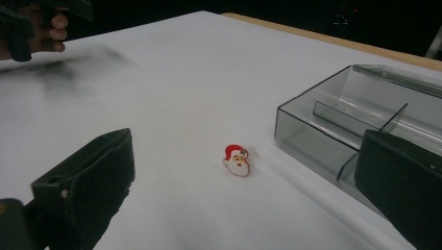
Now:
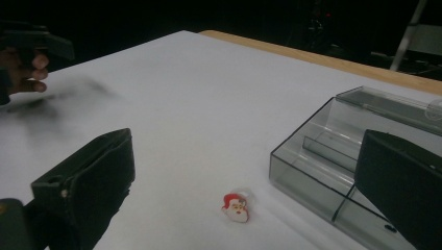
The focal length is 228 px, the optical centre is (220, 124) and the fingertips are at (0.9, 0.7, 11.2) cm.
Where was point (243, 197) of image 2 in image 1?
[245, 148]
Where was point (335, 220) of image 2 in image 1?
[339, 179]
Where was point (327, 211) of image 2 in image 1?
[332, 172]
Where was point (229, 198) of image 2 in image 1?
[231, 149]
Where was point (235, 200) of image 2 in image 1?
[236, 151]
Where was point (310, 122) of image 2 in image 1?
[323, 88]
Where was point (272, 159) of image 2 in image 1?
[279, 114]
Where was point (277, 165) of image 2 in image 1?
[285, 120]
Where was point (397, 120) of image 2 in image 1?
[419, 90]
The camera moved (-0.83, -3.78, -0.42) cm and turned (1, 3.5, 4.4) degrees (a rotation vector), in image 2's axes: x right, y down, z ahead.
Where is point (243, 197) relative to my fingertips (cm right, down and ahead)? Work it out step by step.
Match in image 1: (245, 148)
Lens distortion: small
Without the rotation = (245, 148) rotated by (-1, -3.5, -4.4) degrees = (233, 150)
Disparity in y = 150 - 197 = -47 px
Pixels from centre = 150 - 124 = 26 px
Depth = (focal length * move down - pixels from centre * move ahead) / disparity = (228 * (-3.78) - 26 * (-0.42)) / (-47) = (-861.84 - (-10.92)) / (-47) = -850.92 / (-47) = 18.1 cm
Right of the camera = (x - centre x) * depth / focal length = (243 - 220) * 18.1 / 228 = 1.8 cm
Down from the camera = (y - centre y) * depth / focal length = (197 - 124) * 18.1 / 228 = 5.8 cm
From the fingertips = (right, down, depth) - fingertips = (1.8, 5.8, 18.1) - (0.9, 0.7, 11.2) = (0.9, 5.1, 6.9) cm
Between the fingers? no
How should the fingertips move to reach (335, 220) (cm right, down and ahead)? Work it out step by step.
Match in image 1: (339, 179)
Lens distortion: small
Without the rotation = (339, 179) rotated by (-1, -3.5, -4.4) degrees = (326, 173)
Disparity in y = 173 - 220 = -47 px
Pixels from centre = 173 - 124 = 49 px
Depth = (focal length * move down - pixels from centre * move ahead) / disparity = (228 * (-3.78) - 49 * (-0.42)) / (-47) = (-861.84 - (-20.58)) / (-47) = -841.26 / (-47) = 17.9 cm
Right of the camera = (x - centre x) * depth / focal length = (335 - 220) * 17.9 / 228 = 9.0 cm
Down from the camera = (y - centre y) * depth / focal length = (220 - 124) * 17.9 / 228 = 7.5 cm
From the fingertips = (right, down, depth) - fingertips = (9.0, 7.5, 17.9) - (0.9, 0.7, 11.2) = (8.1, 6.8, 6.7) cm
Between the fingers? no
